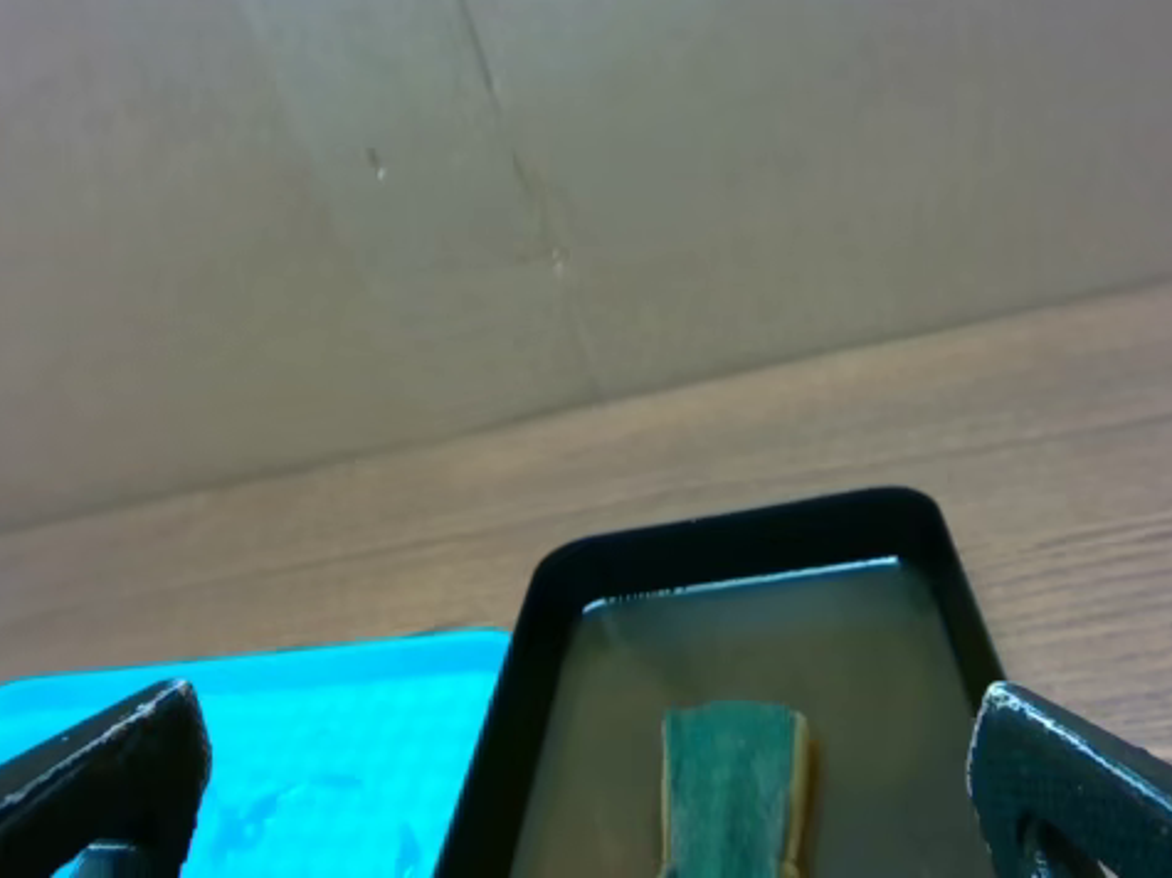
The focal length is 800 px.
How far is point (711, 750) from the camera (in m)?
0.273
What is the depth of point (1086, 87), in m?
0.498
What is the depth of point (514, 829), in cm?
30.1
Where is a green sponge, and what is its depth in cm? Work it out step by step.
Location: (736, 743)
Edge pixels: (662, 790), (808, 790)
Apparent size = 808 - 662 = 146 px
Actual size ≈ 4.8 cm
Depth = focal length * actual size / apparent size = 800 * 4.8 / 146 = 26.3 cm
